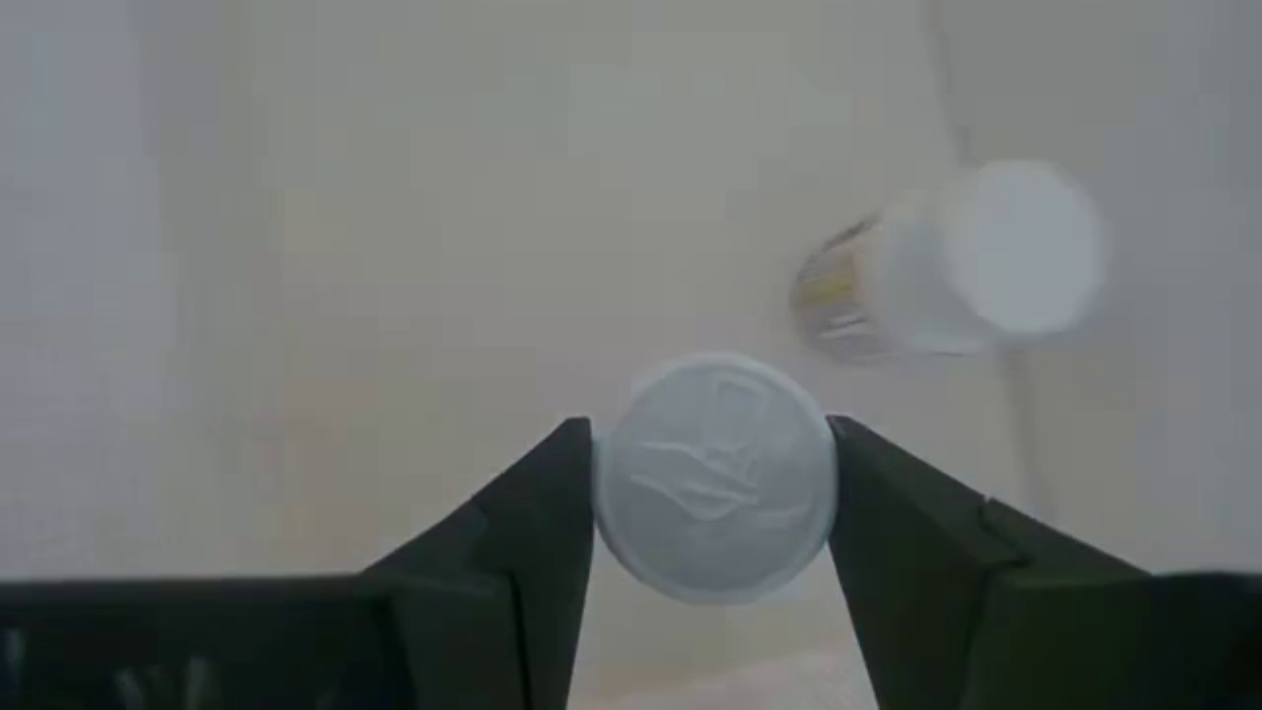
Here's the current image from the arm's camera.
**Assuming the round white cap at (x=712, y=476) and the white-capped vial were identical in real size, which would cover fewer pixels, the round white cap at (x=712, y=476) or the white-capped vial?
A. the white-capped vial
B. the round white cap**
A

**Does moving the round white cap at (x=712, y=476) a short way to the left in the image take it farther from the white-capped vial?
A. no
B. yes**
B

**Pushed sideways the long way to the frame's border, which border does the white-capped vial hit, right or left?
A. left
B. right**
A

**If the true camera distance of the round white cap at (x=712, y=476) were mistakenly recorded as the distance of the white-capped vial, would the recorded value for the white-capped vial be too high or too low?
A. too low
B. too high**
A

